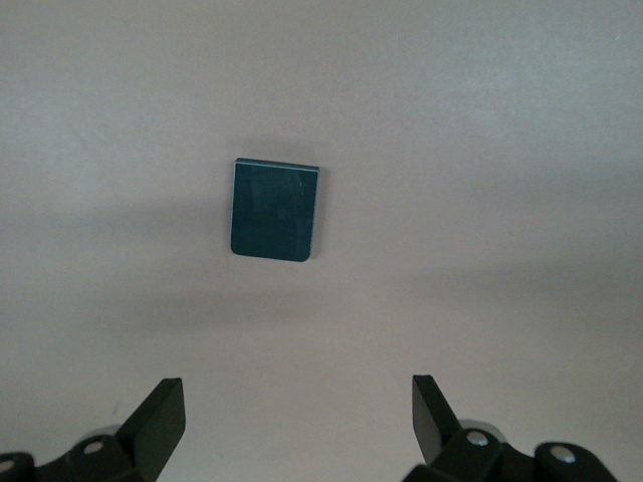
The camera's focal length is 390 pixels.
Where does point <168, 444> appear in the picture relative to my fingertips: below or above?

below

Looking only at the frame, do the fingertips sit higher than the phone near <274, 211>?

no

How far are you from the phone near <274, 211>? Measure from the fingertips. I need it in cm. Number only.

19.6

